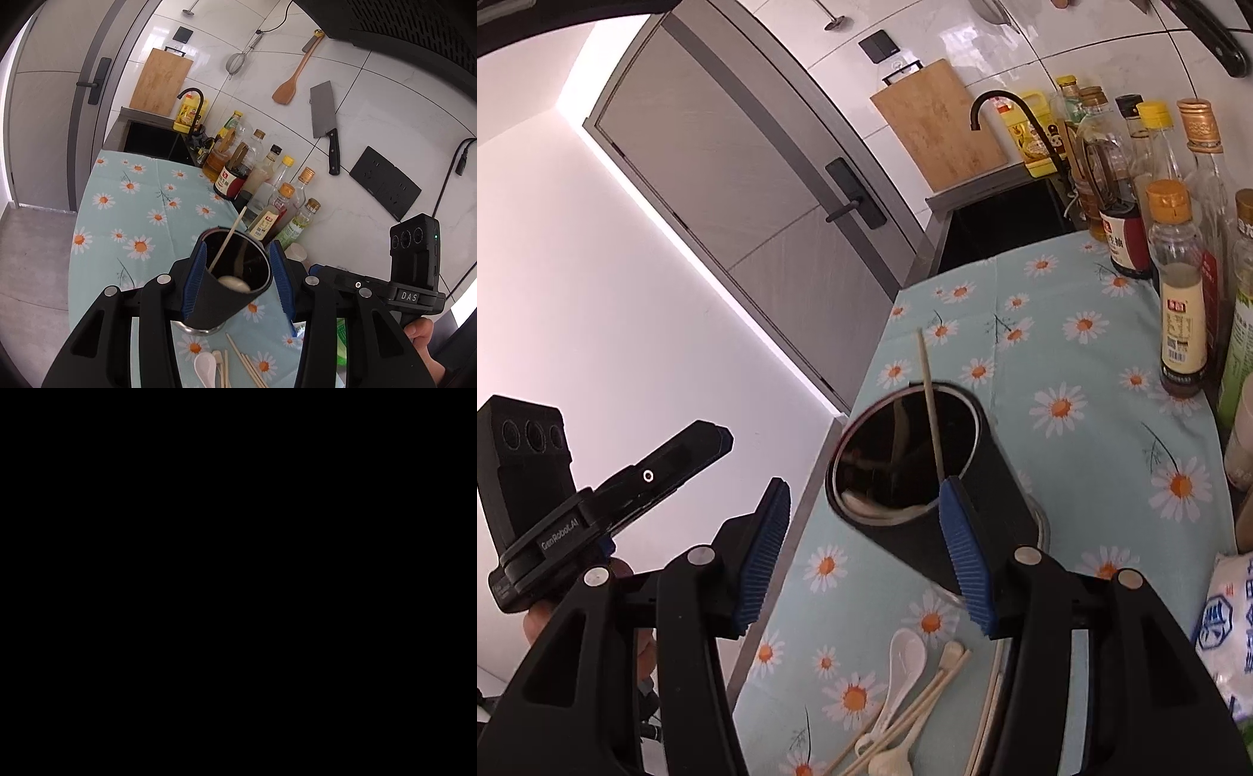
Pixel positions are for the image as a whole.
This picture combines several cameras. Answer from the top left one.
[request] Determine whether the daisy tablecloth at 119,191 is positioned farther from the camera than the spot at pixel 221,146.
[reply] No.
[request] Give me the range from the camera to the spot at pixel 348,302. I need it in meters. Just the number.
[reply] 0.065
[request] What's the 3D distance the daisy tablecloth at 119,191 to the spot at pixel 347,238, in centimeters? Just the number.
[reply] 57.7
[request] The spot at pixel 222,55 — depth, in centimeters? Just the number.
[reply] 82.1
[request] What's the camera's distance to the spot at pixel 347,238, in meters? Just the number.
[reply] 0.376
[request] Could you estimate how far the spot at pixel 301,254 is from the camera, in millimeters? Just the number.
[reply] 414
